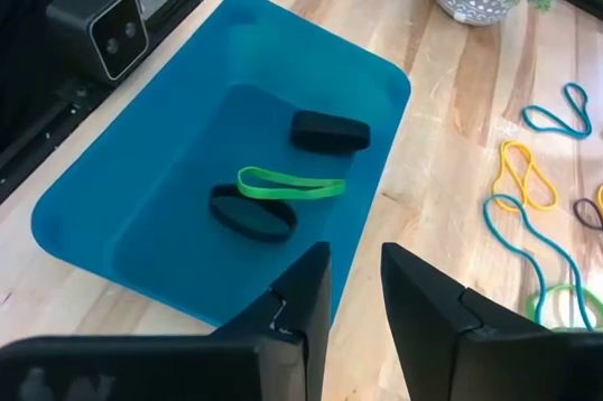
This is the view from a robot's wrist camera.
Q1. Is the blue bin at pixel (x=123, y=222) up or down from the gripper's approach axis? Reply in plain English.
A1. In the tool frame, pointing straight at the blue bin at pixel (x=123, y=222) requires the gripper to move down.

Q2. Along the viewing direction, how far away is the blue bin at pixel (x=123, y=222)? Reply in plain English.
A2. The blue bin at pixel (x=123, y=222) sits about 0.205 m away.

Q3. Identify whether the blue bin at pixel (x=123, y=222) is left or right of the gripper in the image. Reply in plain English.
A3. Left, that's it.

